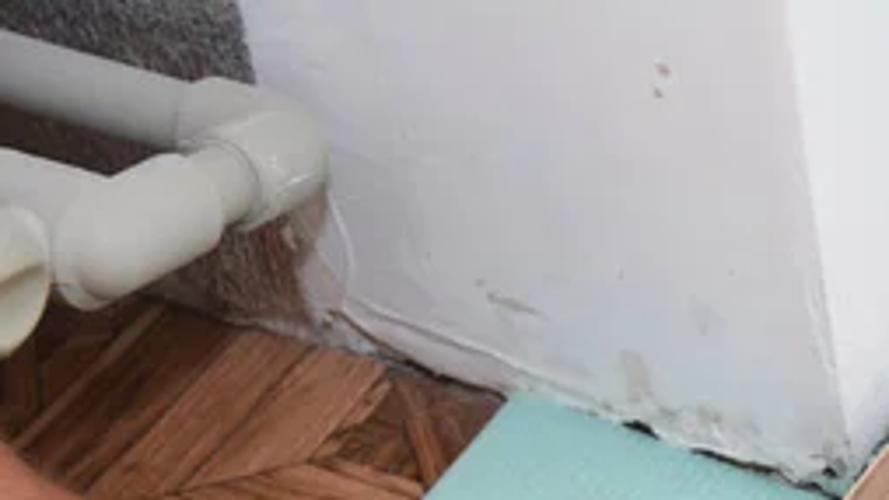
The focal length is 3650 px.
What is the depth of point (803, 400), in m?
1.126
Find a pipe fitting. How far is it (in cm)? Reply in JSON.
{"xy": [267, 159], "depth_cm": 111.6}
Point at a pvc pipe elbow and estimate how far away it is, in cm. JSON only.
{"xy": [134, 229], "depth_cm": 110.1}
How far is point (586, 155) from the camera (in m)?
1.088
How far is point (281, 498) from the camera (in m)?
1.176
